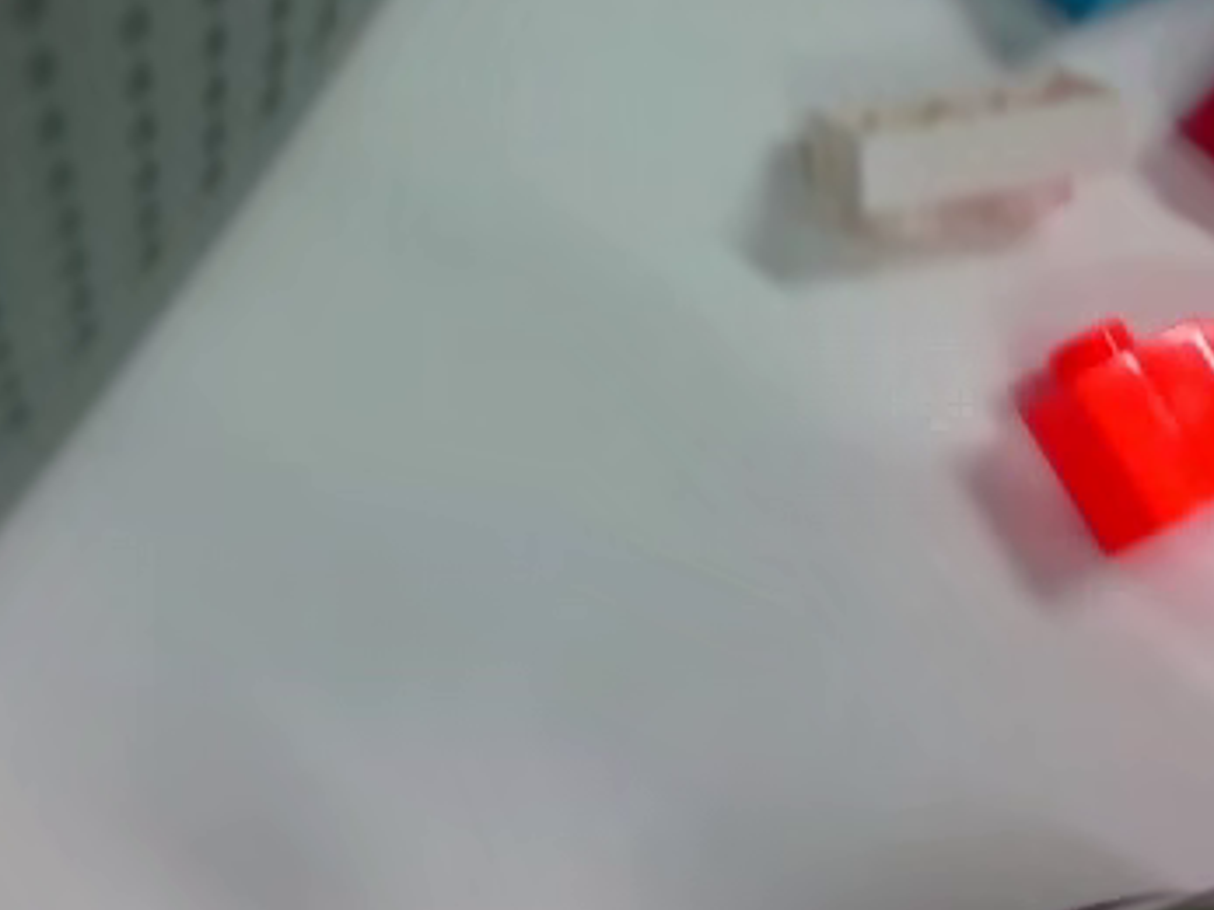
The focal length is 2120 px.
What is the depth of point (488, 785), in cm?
23.1
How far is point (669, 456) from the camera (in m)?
0.245
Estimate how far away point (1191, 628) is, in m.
0.241
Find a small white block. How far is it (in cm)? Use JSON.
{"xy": [991, 159], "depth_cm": 24.3}
